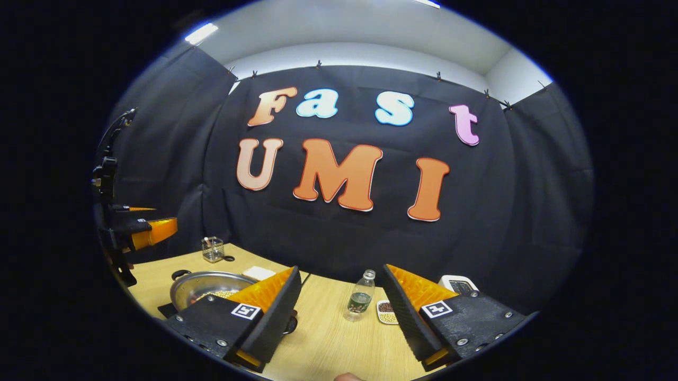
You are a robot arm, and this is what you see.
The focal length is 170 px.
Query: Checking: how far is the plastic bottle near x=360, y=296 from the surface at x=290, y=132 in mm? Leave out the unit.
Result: 762
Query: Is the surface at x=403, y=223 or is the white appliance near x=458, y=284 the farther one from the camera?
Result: surface at x=403, y=223
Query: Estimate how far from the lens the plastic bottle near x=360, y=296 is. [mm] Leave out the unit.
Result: 351
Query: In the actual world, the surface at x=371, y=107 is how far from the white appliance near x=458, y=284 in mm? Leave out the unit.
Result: 858
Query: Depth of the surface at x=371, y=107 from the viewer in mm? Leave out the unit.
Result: 659
